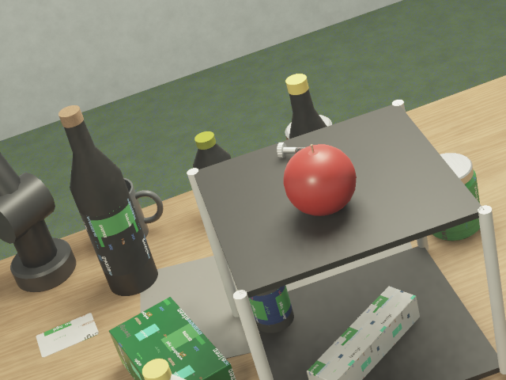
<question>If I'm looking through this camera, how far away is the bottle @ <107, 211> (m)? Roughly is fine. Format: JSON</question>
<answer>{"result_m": 1.4}</answer>
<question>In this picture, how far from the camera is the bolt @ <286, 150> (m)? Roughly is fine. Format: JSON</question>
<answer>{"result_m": 1.3}</answer>
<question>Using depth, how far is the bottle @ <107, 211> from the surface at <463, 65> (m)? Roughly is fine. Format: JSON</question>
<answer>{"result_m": 2.4}</answer>
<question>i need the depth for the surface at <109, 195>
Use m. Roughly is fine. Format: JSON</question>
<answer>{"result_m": 1.4}</answer>
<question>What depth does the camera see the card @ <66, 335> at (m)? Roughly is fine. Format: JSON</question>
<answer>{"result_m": 1.5}</answer>
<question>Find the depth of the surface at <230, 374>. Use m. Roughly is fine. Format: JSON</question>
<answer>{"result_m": 1.3}</answer>
